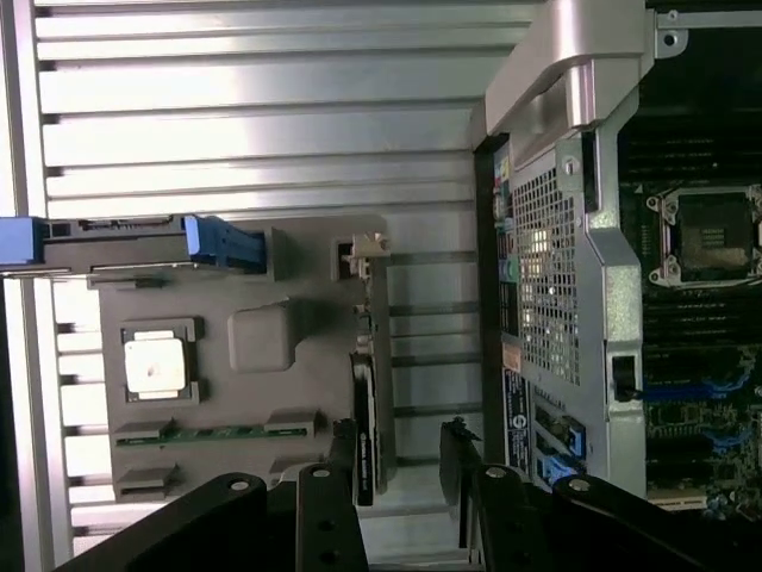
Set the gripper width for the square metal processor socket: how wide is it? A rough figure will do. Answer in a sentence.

The true width of the square metal processor socket is 4cm.

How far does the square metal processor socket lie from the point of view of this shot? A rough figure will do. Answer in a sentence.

The z-distance from the camera to the square metal processor socket is 34cm.

